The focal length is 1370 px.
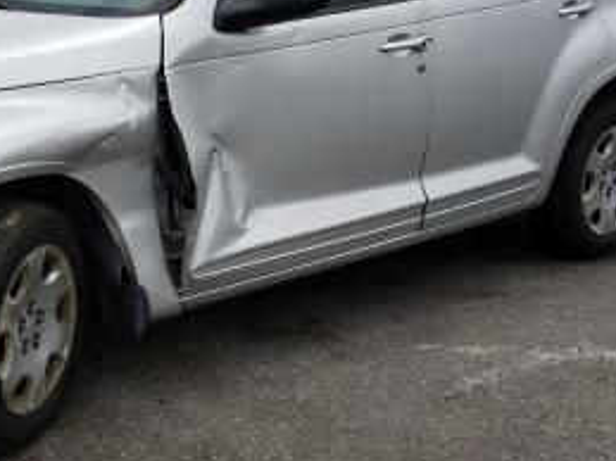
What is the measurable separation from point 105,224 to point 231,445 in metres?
0.72

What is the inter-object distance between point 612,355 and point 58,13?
2.17m

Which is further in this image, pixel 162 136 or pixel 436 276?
pixel 436 276

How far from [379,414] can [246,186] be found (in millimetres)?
794

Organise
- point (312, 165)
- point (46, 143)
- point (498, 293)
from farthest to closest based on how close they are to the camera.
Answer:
1. point (498, 293)
2. point (312, 165)
3. point (46, 143)

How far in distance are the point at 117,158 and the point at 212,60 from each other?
0.45 meters

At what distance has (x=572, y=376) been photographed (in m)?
4.57

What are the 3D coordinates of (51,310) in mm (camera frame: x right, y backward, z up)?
(-716, -3802, -224)

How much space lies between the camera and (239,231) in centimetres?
423

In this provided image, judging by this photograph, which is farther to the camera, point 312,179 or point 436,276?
point 436,276

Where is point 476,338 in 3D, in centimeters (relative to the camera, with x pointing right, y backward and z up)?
(58, -490, -37)

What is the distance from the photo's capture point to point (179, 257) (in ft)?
13.4

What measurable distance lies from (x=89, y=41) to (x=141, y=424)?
1139 mm

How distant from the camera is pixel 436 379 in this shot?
4.51 m

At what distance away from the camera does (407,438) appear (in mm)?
4044

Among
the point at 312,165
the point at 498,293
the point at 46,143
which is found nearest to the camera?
the point at 46,143

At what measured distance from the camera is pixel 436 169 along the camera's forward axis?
16.2ft

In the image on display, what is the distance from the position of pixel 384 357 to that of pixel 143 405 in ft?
2.93

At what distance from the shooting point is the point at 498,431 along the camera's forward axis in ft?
13.5

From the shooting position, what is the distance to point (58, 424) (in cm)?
403

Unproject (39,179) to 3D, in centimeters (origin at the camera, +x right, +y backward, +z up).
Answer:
(-75, -379, 14)

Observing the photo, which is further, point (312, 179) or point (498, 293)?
point (498, 293)

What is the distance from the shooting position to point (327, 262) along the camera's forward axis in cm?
458
